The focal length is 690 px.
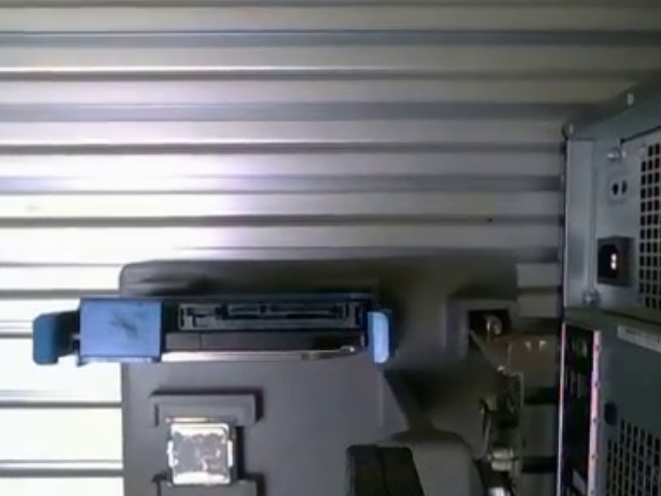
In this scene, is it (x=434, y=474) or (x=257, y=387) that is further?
(x=257, y=387)

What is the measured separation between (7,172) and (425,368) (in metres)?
0.254

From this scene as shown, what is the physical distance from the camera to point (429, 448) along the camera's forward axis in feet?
0.773

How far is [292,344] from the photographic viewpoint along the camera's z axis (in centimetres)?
22.3

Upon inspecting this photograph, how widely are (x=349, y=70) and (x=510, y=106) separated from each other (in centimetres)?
9.1

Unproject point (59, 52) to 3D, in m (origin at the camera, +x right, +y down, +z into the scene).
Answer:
(-0.148, -0.106, 0.379)

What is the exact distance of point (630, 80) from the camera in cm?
38.0

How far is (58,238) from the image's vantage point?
379 mm

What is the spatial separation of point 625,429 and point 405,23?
23.6 centimetres

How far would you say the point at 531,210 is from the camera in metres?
0.380

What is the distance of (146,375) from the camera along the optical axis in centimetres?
37.0

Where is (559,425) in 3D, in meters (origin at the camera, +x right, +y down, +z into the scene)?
(0.126, 0.098, 0.371)

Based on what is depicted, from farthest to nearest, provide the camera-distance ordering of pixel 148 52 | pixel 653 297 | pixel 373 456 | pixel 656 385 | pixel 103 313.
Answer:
pixel 148 52, pixel 653 297, pixel 656 385, pixel 103 313, pixel 373 456

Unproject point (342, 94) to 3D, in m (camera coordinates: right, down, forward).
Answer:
(0.007, -0.084, 0.380)

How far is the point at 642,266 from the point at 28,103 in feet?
1.073

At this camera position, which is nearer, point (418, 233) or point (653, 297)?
point (653, 297)

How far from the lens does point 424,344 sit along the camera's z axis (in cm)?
37.3

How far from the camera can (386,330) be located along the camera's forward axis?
0.705ft

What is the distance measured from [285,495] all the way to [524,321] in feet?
0.537

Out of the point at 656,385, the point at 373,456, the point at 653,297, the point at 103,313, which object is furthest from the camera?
the point at 653,297

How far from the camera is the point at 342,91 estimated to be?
38.0cm

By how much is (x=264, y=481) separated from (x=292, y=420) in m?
0.037
